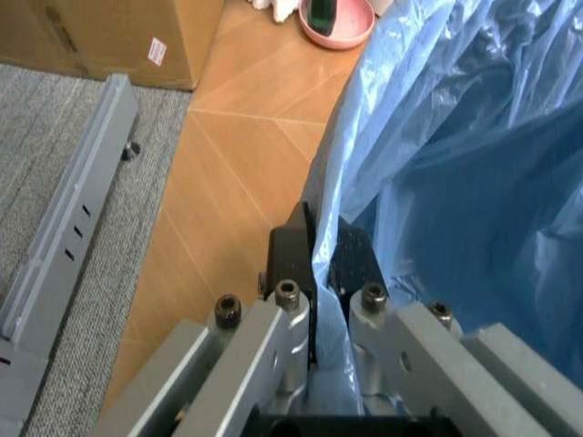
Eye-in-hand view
The light-blue bag liner at (x=455, y=164) lies at roughly 21.0 cm from the camera.
The surface at (x=150, y=121) lies at roughly 65.6 cm from the camera.
The surface at (x=184, y=393) lies at roughly 7.5 cm from the camera.
